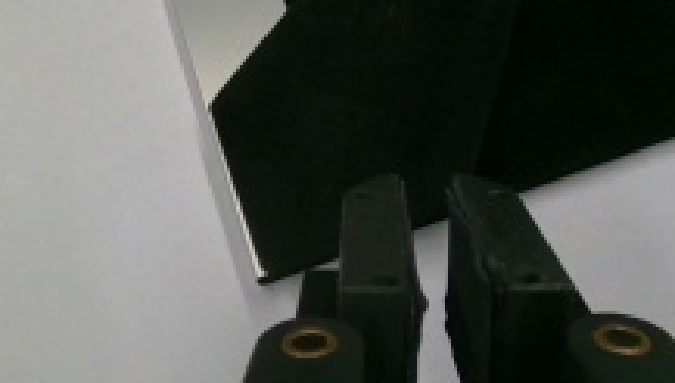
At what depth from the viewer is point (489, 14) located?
170 millimetres

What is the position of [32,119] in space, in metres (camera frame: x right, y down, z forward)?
(-0.078, -0.019, 0.178)

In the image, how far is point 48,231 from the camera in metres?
0.164

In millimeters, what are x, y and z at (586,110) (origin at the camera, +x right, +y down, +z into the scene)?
(62, -20, 165)

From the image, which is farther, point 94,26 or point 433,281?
point 94,26

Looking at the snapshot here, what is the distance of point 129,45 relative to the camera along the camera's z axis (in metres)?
0.186

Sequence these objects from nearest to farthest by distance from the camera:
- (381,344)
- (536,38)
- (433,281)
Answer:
(381,344) < (433,281) < (536,38)

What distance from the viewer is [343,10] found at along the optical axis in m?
0.176

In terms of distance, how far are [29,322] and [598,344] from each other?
0.130 m

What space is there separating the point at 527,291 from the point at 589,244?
89 millimetres

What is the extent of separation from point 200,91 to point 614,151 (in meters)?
0.104

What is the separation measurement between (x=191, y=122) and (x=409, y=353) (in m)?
0.115

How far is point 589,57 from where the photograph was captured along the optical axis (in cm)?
17.1

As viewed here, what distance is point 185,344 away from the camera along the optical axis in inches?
5.88

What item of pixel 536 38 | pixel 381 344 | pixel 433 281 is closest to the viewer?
pixel 381 344

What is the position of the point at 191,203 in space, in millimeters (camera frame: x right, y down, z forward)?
(-35, 3, 164)

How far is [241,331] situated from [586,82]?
0.341ft

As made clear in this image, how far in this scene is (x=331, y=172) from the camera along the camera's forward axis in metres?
0.155

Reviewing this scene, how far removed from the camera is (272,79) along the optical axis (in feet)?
0.548

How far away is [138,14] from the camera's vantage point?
0.191 meters

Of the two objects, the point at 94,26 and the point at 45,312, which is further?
the point at 94,26

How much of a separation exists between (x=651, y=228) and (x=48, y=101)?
0.506ft

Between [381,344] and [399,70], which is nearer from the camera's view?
[381,344]
